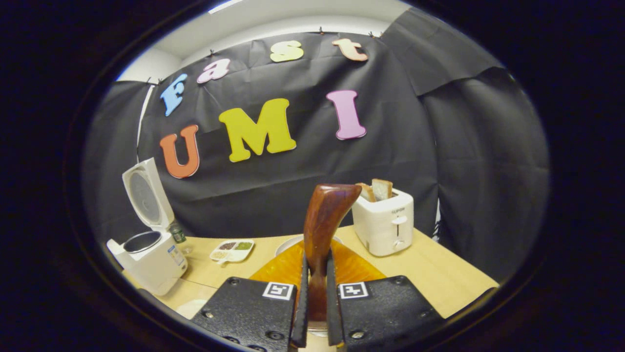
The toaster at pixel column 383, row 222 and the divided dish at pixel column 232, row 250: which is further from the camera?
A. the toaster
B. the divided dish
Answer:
B.
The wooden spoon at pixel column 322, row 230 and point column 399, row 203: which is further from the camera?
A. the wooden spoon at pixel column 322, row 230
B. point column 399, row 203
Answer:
B.
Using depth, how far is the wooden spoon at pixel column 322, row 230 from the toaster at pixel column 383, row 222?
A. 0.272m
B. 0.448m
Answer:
A.
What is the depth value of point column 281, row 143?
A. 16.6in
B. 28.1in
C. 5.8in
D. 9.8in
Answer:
B.
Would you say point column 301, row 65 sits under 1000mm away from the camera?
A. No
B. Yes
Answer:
B.
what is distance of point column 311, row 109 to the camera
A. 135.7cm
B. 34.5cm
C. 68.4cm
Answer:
C.
